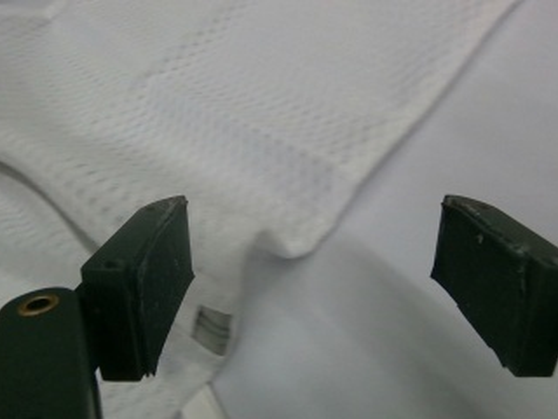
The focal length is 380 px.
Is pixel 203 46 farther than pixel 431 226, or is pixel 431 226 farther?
pixel 203 46

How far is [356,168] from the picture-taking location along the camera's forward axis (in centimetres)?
15.6

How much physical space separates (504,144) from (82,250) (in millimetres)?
183

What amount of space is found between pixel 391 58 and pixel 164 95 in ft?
0.40

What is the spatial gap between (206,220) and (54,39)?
0.22 meters

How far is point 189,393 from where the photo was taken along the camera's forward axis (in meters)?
0.13

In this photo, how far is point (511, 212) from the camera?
5.34 inches

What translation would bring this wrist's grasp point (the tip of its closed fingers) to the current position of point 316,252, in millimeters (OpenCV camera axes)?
(1, 9, 29)

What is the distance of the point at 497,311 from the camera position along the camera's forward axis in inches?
3.00

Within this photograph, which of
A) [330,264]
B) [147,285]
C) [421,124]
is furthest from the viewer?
[421,124]

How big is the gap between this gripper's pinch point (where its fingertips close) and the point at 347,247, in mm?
31

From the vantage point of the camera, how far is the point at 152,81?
0.712 feet

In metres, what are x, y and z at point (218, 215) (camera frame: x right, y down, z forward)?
(-0.023, 0.002, 0.147)

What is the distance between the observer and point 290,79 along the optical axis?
192 mm

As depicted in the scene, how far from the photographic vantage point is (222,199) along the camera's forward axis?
0.17 metres

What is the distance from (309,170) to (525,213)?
8.4cm

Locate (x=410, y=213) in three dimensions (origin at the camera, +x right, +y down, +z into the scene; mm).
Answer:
(49, 2, 141)

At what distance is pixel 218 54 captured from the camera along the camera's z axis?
0.21m

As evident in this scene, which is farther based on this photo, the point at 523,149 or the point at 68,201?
the point at 68,201

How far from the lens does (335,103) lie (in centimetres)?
17.7

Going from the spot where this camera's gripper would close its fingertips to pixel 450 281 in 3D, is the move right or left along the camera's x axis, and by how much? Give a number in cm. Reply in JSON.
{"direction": "right", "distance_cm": 3.0}

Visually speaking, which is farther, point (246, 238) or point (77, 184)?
point (77, 184)

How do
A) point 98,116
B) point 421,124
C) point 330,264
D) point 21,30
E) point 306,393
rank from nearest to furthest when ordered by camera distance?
point 306,393
point 330,264
point 421,124
point 98,116
point 21,30

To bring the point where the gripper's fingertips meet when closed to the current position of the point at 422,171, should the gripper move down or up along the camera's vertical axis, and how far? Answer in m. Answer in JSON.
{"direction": "up", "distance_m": 0.021}

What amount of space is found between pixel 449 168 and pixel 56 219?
0.17m

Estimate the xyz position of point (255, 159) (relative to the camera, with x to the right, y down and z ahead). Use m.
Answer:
(-0.010, -0.022, 0.172)

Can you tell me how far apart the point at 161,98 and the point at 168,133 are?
0.03 m
